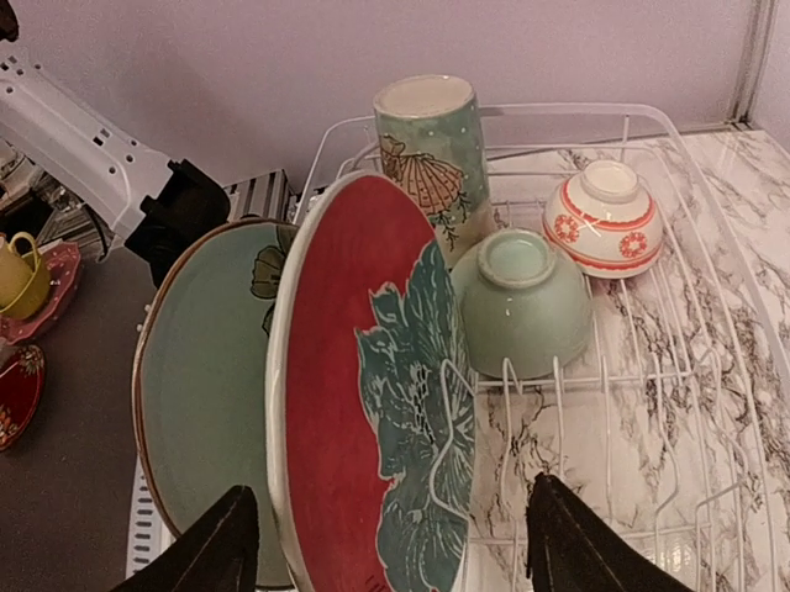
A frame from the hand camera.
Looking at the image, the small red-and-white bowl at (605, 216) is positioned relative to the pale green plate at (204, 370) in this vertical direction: up.
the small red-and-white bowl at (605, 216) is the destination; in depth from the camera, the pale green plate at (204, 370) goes farther
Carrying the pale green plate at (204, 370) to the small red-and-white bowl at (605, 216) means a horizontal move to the right in the frame.
